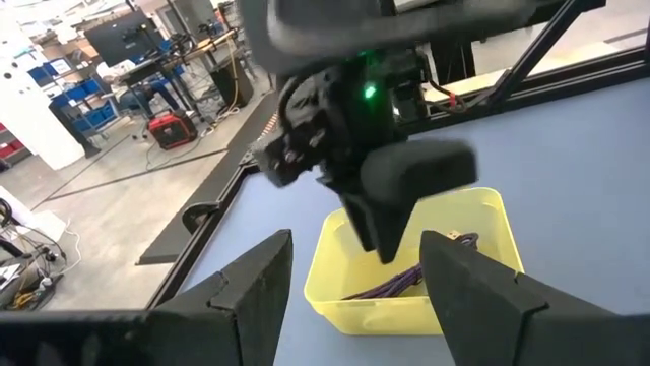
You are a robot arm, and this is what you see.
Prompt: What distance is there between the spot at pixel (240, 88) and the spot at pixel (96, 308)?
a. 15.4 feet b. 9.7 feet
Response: b.

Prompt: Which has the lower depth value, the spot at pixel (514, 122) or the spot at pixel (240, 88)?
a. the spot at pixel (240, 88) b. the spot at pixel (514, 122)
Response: b.

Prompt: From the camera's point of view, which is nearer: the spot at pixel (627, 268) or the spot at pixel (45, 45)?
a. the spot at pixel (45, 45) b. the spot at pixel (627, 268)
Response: b.

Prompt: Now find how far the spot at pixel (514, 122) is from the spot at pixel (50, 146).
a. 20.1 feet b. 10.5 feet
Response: a.

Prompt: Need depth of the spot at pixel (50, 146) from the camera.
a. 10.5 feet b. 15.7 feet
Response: b.

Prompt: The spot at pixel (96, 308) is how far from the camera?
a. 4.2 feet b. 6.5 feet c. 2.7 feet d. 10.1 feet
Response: b.

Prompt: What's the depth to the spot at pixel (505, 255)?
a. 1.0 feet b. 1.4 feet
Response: a.

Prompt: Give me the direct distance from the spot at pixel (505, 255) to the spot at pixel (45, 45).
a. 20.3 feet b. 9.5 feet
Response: a.

